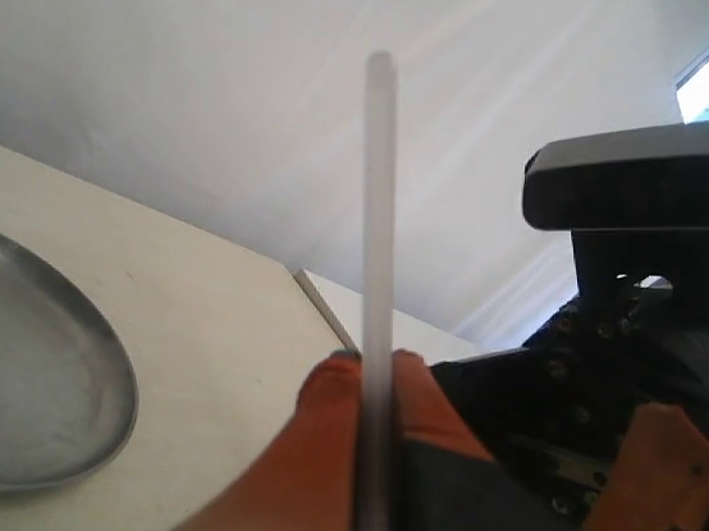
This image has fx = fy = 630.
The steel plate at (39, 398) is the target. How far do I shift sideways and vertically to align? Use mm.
239 mm left, 203 mm down
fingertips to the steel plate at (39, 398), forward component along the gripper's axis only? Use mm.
284 mm
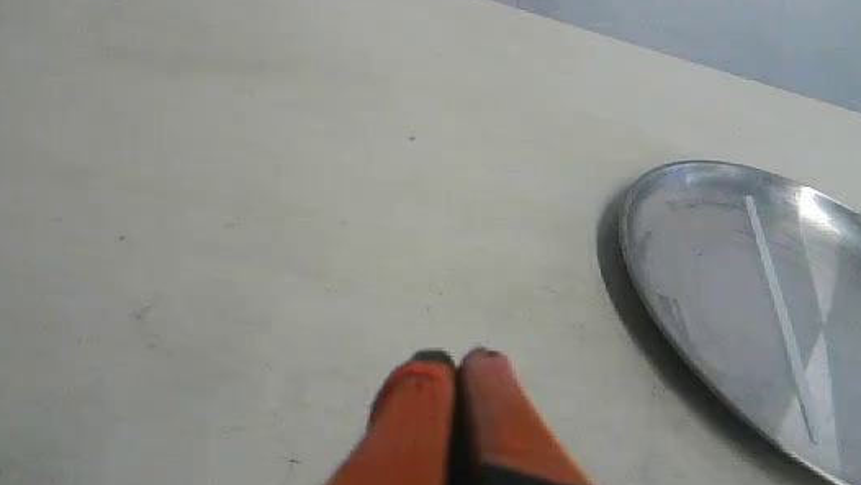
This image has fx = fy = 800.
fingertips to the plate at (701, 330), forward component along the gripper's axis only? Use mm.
277 mm
